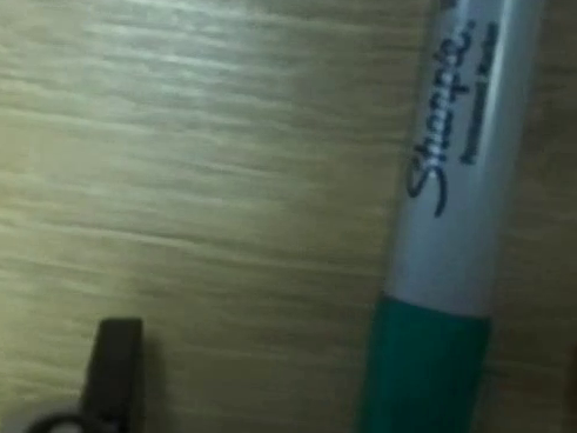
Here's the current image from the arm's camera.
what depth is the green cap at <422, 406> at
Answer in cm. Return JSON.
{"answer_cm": 15.3}
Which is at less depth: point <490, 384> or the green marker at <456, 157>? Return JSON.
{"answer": "green marker at <456, 157>"}
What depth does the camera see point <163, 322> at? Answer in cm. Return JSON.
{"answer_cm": 17.1}
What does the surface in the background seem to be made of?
Wood or wood-look laminate
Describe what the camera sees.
A Sharpie permanent marker with a grey body and a green end lies on a light brown surface with a wood grain, on the right side of the view. A dark object, partly cut off, sticks up from the bottom left corner. The picture is a bit blurry and dim.
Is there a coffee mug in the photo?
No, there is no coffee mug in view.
